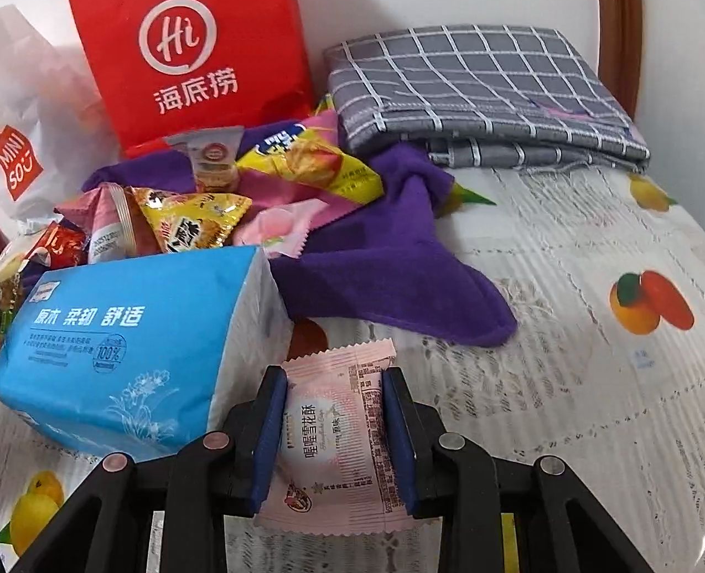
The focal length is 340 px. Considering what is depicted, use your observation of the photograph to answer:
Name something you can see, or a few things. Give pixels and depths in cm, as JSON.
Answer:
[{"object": "folded grey checked cloth", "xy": [482, 90], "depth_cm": 27.5}, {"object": "tablecloth", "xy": [576, 356], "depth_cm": 14.2}, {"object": "pale pink snack packet", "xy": [336, 439], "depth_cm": 9.9}]

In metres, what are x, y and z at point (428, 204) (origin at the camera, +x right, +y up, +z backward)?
(0.043, 0.046, -0.184)

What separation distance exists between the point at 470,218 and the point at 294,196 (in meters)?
0.120

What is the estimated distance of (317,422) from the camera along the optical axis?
103 millimetres

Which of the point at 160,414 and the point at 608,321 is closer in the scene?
the point at 160,414

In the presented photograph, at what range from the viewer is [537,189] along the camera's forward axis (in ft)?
0.811

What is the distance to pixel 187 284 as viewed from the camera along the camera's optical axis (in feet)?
0.385

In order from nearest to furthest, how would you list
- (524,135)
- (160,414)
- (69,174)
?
(160,414)
(524,135)
(69,174)

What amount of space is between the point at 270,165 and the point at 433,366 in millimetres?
158

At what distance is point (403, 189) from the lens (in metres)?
0.203

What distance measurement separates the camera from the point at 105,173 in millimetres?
298

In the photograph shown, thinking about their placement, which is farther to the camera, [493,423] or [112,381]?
[493,423]

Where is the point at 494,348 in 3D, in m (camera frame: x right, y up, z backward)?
(0.069, -0.030, -0.153)

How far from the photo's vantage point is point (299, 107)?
30.8cm

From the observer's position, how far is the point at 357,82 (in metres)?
0.278

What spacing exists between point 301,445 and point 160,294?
0.076 metres

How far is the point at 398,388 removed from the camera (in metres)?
0.102

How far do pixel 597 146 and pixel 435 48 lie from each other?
21.6 cm
